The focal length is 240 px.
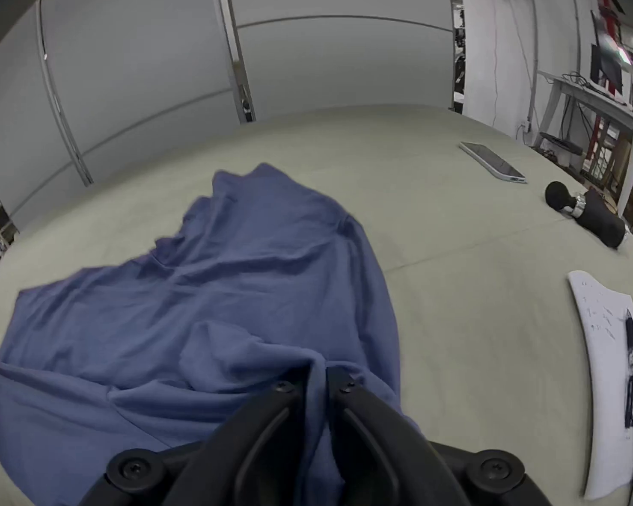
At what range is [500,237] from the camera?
0.217 metres

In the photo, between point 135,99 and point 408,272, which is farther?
point 135,99

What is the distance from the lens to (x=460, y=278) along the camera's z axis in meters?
0.185

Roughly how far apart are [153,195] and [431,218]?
0.457 m

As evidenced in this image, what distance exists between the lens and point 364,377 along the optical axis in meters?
0.105

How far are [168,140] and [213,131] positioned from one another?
24.2 cm

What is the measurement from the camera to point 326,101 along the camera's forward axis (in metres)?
1.087

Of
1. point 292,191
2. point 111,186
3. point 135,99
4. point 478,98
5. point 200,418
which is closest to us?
point 200,418

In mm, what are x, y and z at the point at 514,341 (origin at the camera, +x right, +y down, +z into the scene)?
(151, 64, 136)

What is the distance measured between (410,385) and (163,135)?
4.550ft

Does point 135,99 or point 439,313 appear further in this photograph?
point 135,99

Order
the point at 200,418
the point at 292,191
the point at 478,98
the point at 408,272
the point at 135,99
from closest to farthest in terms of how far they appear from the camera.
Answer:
the point at 200,418
the point at 408,272
the point at 292,191
the point at 135,99
the point at 478,98

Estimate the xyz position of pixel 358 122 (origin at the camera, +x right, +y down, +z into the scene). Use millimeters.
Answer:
(106, -328, 555)

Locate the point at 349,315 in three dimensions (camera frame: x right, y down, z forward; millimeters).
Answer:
(19, 36, 137)

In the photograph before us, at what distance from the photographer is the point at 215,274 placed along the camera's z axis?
18.0 cm

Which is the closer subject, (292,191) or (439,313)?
(439,313)

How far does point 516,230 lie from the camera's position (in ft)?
0.732

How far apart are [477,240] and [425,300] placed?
0.104 m

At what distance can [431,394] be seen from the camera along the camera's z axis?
124 millimetres

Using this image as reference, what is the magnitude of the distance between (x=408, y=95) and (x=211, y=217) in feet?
4.502

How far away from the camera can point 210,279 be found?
17.9 cm

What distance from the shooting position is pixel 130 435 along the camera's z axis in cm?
8.4

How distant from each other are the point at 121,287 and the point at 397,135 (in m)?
0.534
